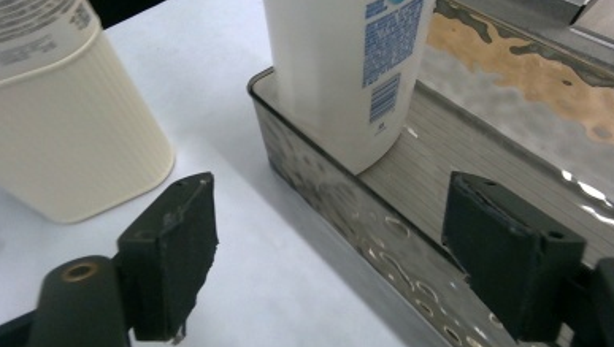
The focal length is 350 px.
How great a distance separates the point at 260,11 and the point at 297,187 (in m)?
0.232

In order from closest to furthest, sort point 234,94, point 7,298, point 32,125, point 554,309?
point 554,309 → point 32,125 → point 7,298 → point 234,94

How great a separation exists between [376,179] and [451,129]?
3.02 inches

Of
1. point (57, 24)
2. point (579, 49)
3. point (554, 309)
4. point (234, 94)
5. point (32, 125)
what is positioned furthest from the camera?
point (579, 49)

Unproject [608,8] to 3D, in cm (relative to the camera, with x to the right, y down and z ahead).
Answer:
(117.6, -64.5, 136.3)

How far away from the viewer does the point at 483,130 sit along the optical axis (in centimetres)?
26.5

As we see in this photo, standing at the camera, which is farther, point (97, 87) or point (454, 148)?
point (454, 148)

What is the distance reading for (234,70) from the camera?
0.318m

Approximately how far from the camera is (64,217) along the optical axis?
0.232 meters

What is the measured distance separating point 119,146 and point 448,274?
196mm

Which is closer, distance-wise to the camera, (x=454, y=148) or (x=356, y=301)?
(x=356, y=301)

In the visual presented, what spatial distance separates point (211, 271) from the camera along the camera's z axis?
0.215 m

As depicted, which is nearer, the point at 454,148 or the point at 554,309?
the point at 554,309

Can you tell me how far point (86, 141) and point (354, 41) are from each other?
0.159 meters

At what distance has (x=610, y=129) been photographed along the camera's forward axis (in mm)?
205

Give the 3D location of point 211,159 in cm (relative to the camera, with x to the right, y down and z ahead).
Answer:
(-7.3, -1.1, 26.4)

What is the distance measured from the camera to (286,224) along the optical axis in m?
0.231

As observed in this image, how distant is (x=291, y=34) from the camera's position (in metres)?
0.145

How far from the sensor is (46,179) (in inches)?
7.94

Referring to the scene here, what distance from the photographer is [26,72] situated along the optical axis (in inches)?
5.94

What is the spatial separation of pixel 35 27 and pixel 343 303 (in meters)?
0.202

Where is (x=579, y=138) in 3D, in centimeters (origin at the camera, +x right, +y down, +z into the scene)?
(17.4, -2.2, 22.2)

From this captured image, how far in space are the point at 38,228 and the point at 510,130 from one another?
1.142 ft
